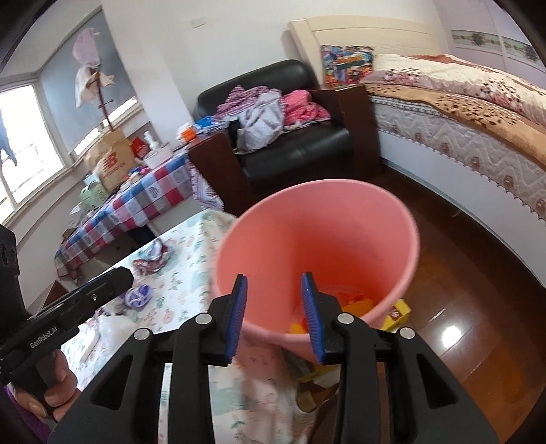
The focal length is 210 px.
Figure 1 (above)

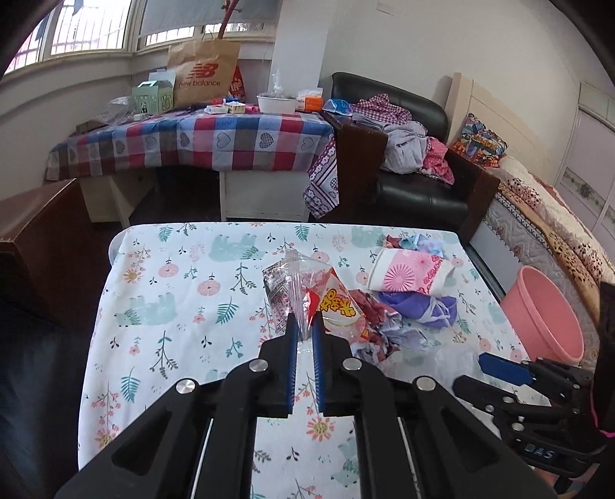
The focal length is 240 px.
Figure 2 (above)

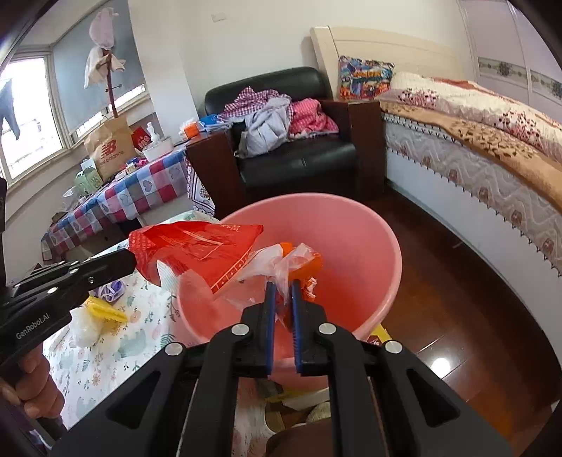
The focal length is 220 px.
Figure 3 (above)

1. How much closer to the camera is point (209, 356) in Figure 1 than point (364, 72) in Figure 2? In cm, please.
101.0 centimetres
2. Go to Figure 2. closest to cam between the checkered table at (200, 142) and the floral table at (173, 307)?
the floral table
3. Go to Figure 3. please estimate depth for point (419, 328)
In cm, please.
~53.4 centimetres
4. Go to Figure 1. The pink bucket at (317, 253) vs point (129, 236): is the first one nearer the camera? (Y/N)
Y
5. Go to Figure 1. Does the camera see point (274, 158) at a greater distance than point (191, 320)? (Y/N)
Y
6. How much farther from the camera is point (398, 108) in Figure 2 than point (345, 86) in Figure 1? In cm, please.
24.7 centimetres
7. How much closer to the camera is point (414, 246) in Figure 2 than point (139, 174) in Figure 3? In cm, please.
50.2 centimetres
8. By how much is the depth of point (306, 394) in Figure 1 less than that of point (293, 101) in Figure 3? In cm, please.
78.7 centimetres
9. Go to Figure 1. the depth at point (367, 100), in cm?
~82.1 centimetres
